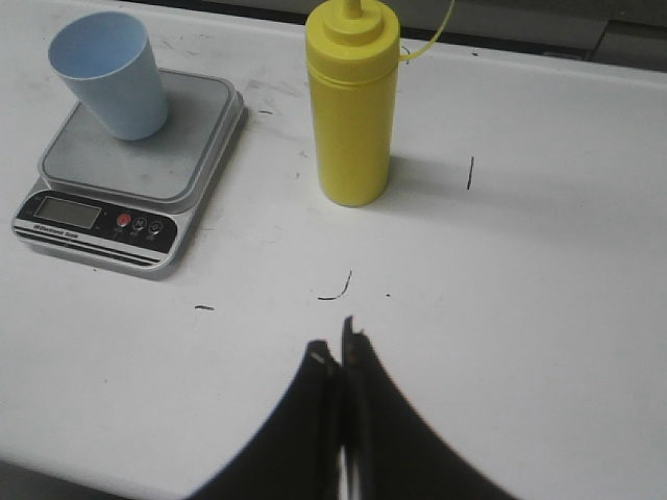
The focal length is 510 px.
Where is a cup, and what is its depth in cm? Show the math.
Position in the image: (100, 54)
Edge pixels: (82, 102), (149, 46)
Span in the image = √((149 − 82)² + (102 − 46)²) = 87 px
Real span ≈ 6.9 cm
Distance = focal length × real span / span in the image = 510 × 6.9 / 87 = 40.4 cm
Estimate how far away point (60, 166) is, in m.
0.43
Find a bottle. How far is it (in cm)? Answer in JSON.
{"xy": [352, 35], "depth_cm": 30.2}
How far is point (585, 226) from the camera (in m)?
0.42
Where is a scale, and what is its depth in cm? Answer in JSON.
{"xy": [115, 203], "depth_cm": 43.4}
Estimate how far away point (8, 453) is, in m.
0.35
